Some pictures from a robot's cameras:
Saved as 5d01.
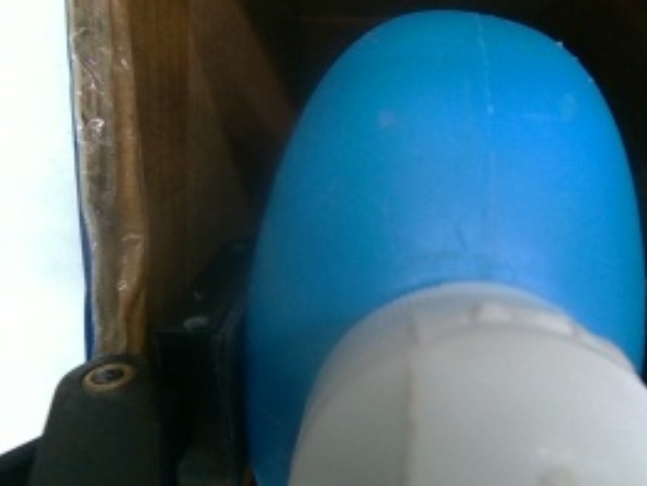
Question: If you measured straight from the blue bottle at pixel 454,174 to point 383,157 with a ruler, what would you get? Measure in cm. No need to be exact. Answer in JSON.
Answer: {"result_cm": 1}

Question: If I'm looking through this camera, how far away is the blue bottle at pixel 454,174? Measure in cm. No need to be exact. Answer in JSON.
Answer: {"result_cm": 7}

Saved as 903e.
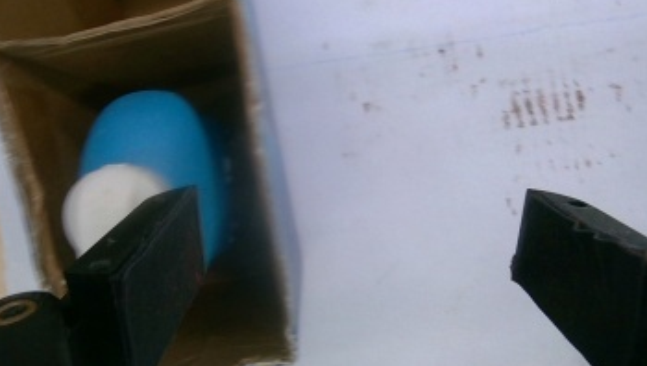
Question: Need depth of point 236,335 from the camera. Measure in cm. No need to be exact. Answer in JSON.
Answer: {"result_cm": 20}

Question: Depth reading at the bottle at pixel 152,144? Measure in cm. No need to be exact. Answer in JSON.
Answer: {"result_cm": 15}

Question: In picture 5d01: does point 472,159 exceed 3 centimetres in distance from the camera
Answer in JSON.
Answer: {"result": true}

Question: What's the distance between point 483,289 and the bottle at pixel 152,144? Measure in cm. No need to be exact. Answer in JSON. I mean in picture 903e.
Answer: {"result_cm": 30}

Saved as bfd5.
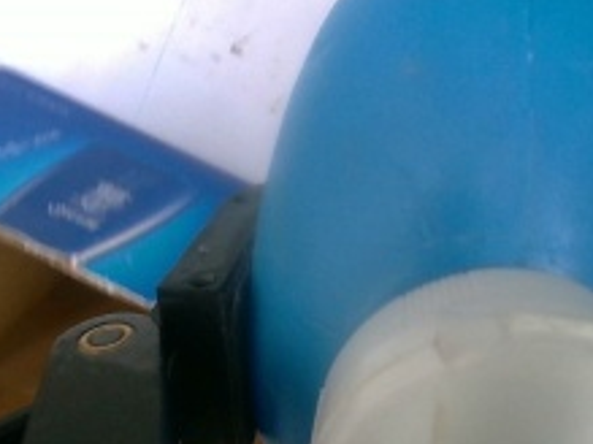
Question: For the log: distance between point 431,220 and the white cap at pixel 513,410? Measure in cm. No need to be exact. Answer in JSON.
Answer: {"result_cm": 3}

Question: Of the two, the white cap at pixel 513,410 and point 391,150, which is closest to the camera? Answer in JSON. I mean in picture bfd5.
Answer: {"result": "white cap at pixel 513,410"}

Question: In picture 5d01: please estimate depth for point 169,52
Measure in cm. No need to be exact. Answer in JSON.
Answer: {"result_cm": 7}

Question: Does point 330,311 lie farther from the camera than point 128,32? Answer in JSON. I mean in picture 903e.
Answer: {"result": true}

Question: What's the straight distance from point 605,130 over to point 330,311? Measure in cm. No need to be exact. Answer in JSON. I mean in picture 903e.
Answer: {"result_cm": 28}

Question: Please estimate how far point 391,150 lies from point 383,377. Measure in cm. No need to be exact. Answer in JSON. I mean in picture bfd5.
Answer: {"result_cm": 3}

